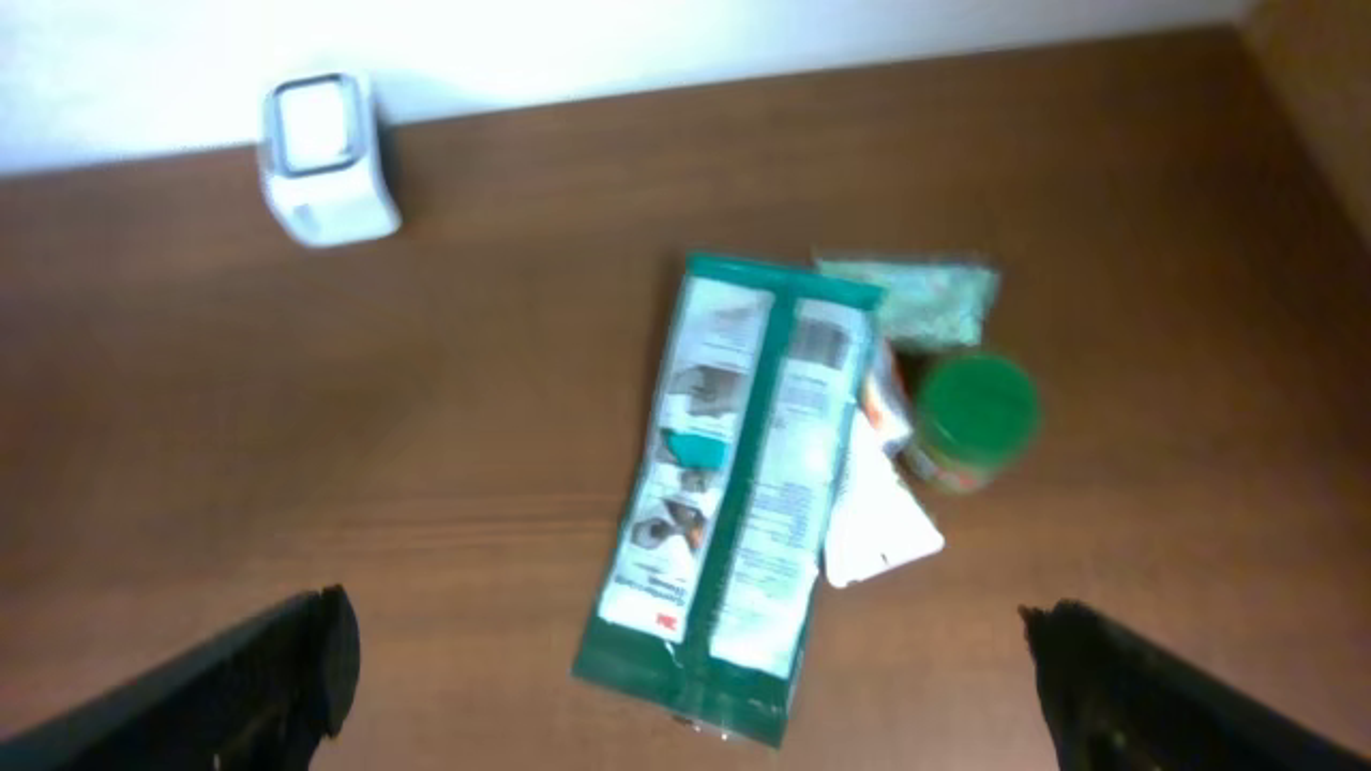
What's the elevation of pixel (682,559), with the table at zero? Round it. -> It's 2 centimeters up.
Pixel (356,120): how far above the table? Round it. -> It's 8 centimeters up.
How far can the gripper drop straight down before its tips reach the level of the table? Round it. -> The tips are 37 centimeters up.
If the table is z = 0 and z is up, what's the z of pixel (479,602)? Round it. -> Its height is 0 centimeters.
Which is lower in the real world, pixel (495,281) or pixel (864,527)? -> Pixel (495,281) is lower.
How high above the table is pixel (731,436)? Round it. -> Its height is 4 centimeters.
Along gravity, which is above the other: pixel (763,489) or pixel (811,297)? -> It's pixel (811,297).
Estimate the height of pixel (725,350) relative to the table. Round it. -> It's 5 centimeters up.
